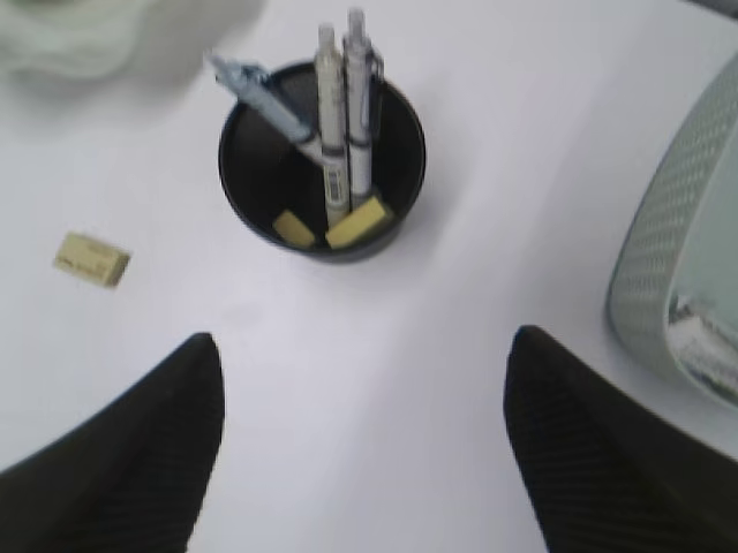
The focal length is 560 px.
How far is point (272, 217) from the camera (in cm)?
26.8
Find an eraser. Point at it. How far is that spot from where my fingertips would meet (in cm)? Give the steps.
Where the fingertips would meet: pixel (365, 373), depth ≈ 12.1 cm
Eraser: pixel (90, 259), depth ≈ 30.5 cm
Forward = object depth - fingertip depth = 30.5 - 12.1 = 18.4 cm
Right of the fingertips ≈ -14.9 cm
Down from the fingertips ≈ -2.3 cm
Distance = √(forward² + right² + down²) = √(18.4² + (-14.9)² + (-2.3)²) = 23.8 cm
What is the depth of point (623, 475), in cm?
7.2
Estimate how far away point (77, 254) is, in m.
0.306
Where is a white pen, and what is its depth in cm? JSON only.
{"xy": [329, 60], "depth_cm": 20.2}
